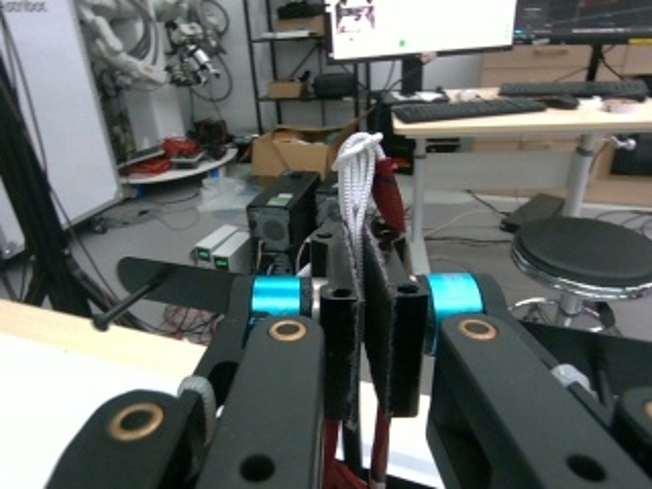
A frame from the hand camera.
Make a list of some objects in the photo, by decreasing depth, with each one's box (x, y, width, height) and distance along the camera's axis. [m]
- cardboard box: [269, 79, 39, 19]; 2.901 m
- cardboard box: [275, 16, 51, 19]; 2.728 m
- cardboard box: [251, 118, 110, 59]; 2.603 m
- black power supply box: [499, 194, 65, 38]; 2.175 m
- black power supply box: [316, 171, 26, 55]; 1.700 m
- black power supply box: [247, 171, 73, 102]; 1.544 m
- computer monitor: [326, 0, 189, 75]; 1.431 m
- black keyboard: [499, 79, 149, 23]; 1.376 m
- black computer mouse: [536, 96, 45, 14]; 1.317 m
- black keyboard: [393, 98, 153, 26]; 1.316 m

